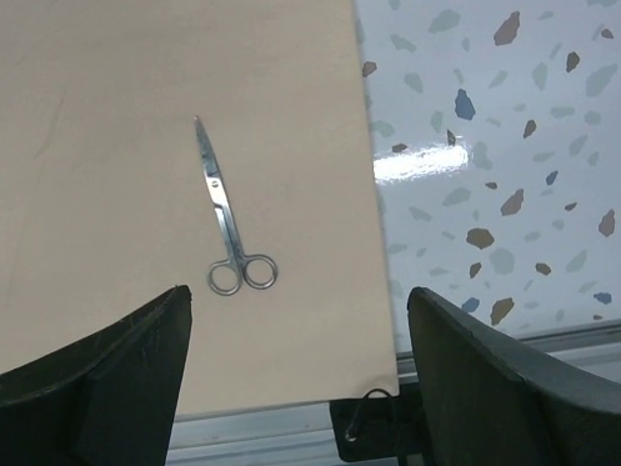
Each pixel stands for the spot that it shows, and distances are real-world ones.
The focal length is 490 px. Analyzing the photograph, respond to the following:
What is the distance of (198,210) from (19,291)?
16.4 cm

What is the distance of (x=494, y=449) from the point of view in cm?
8.2

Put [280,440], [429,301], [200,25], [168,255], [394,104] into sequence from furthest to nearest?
[280,440] → [168,255] → [394,104] → [200,25] → [429,301]

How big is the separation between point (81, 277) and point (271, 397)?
0.18 metres

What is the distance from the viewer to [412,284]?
1.266ft

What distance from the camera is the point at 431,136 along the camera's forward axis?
0.34 m

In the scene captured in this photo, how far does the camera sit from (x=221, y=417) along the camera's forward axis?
1.410ft

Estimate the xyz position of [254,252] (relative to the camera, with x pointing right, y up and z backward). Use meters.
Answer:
(-0.043, -0.015, -0.373)

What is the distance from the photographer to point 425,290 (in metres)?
0.14

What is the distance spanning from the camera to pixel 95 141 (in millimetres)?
343

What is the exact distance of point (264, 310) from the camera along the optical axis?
390 millimetres

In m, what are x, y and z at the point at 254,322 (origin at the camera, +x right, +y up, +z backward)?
(-0.045, -0.072, -0.394)

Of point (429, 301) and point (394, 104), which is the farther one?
point (394, 104)

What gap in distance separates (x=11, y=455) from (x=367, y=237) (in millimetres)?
322

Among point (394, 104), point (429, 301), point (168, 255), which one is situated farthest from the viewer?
point (168, 255)

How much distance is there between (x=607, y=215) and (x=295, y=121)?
241 millimetres

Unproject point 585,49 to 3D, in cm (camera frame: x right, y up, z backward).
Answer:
(18.1, 12.1, -32.4)

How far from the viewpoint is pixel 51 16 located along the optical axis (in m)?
0.31

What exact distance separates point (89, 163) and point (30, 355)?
181 millimetres

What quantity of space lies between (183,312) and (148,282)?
261mm

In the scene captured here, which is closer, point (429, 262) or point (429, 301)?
point (429, 301)

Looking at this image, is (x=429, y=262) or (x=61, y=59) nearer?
(x=61, y=59)

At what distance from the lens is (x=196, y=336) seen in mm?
399
